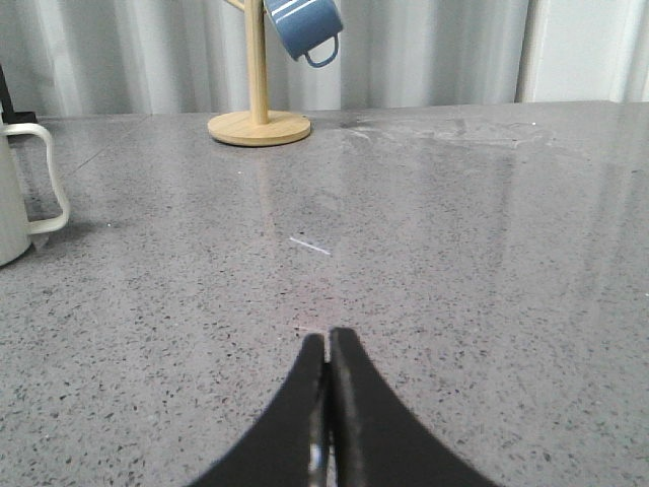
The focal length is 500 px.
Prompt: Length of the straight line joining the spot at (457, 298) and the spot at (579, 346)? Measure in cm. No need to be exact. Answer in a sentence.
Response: The estimated distance from the spot at (579, 346) to the spot at (457, 298) is 7 centimeters.

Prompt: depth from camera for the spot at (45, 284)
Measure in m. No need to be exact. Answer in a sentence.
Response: The spot at (45, 284) has a depth from the camera of 0.31 meters.

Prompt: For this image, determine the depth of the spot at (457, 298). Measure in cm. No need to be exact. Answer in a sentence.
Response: From the viewpoint of this photo, the spot at (457, 298) is 29 centimeters away.

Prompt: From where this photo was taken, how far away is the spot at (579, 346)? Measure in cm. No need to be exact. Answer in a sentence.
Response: The range from the camera to the spot at (579, 346) is 25 centimeters.

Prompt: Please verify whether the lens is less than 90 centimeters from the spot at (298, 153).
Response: yes

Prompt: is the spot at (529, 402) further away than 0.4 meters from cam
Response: no

